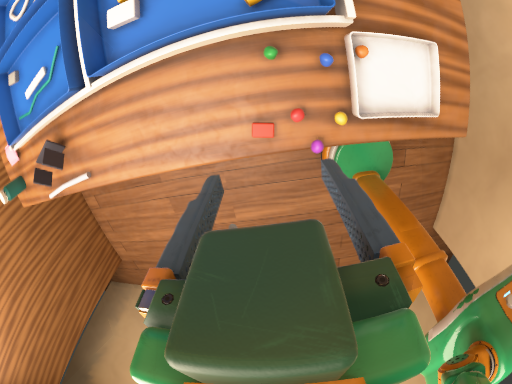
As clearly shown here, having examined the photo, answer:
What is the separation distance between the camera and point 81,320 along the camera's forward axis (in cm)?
109.6

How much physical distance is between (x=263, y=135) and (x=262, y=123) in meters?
0.024

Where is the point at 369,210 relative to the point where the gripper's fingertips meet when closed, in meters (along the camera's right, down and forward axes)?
(0.044, 0.022, -0.073)

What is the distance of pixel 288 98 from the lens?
0.379 meters

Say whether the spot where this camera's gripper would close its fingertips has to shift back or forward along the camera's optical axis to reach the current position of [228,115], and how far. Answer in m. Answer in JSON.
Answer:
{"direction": "forward", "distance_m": 0.234}

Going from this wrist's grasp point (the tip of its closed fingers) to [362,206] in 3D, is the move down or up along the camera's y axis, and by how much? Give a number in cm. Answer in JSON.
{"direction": "down", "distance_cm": 2.0}

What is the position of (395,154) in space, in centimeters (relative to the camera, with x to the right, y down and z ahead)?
(90.3, -24.3, 115.0)

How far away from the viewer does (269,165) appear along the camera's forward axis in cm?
124.6

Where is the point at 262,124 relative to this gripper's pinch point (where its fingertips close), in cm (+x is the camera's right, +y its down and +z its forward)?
(0.1, -11.8, 22.8)

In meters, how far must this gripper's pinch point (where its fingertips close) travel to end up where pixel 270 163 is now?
1.085

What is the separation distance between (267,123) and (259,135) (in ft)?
0.095

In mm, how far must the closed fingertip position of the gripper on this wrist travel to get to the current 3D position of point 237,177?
1137

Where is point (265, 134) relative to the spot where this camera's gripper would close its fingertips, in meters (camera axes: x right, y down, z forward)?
(0.007, -0.100, 0.238)

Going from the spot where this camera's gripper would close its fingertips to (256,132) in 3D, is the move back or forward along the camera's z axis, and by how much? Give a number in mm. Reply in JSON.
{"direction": "forward", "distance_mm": 237}

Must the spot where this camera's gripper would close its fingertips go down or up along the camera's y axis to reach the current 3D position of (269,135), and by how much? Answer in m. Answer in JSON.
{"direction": "up", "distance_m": 0.099}

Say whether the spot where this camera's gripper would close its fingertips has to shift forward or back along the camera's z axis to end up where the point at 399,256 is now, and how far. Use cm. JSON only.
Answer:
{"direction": "back", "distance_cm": 10.3}

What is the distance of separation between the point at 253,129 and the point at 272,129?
37 mm

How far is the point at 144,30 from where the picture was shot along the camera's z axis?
0.282 metres

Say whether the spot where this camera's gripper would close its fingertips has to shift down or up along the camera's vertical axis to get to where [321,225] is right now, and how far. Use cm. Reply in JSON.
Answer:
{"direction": "down", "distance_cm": 2.1}

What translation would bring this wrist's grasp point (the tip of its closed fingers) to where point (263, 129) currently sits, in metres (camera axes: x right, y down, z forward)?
(0.003, -0.109, 0.233)
